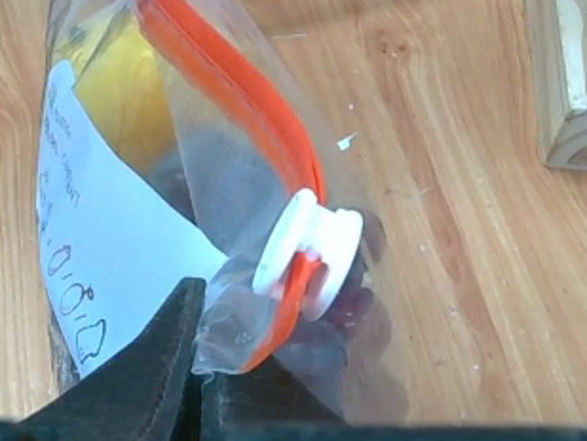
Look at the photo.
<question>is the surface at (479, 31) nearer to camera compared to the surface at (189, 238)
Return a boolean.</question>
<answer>false</answer>
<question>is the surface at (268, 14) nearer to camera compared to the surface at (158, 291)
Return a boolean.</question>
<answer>false</answer>
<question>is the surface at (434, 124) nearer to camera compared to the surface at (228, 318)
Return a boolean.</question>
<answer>false</answer>
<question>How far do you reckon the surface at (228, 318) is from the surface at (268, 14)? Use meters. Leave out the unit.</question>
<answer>0.411</answer>
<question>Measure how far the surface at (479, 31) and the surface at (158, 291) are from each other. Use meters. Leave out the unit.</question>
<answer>0.386</answer>
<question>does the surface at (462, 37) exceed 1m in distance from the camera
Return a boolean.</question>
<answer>false</answer>
